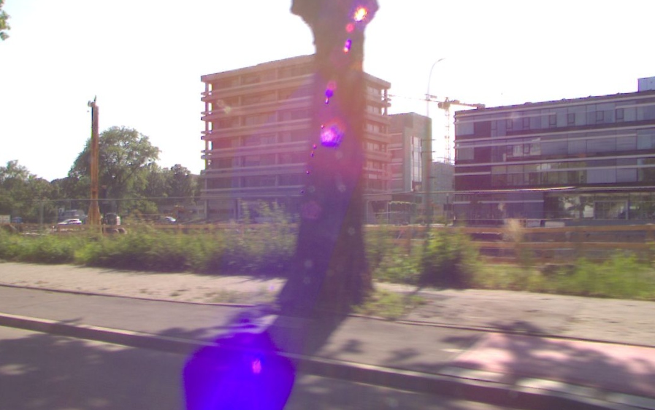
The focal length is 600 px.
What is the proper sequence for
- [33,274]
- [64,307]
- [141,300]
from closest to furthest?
[64,307] → [141,300] → [33,274]

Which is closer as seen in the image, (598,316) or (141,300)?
(598,316)

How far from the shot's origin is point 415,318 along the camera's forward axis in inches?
318

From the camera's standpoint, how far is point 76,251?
53.7 ft

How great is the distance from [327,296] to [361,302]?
50cm

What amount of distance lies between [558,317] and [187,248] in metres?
9.21

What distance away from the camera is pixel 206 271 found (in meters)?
14.2

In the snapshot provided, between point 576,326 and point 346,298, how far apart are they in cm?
301

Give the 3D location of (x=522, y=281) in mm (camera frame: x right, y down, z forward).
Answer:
(3572, 1360, 11375)

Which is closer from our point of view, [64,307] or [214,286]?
[64,307]

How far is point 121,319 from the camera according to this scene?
334 inches

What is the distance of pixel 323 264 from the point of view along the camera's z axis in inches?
348

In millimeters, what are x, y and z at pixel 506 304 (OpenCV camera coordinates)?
(2647, 1431, 9164)

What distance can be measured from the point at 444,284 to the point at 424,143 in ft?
9.61

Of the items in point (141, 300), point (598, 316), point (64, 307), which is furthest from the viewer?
point (141, 300)

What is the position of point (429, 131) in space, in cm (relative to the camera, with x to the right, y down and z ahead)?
(210, -147, 1276)

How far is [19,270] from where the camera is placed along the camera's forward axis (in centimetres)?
1482

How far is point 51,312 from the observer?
8.95 meters

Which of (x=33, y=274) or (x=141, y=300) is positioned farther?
(x=33, y=274)

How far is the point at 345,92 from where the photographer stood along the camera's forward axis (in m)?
8.78

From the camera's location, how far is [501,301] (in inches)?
376

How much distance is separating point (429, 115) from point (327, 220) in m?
4.84

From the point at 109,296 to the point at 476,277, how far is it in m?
6.79
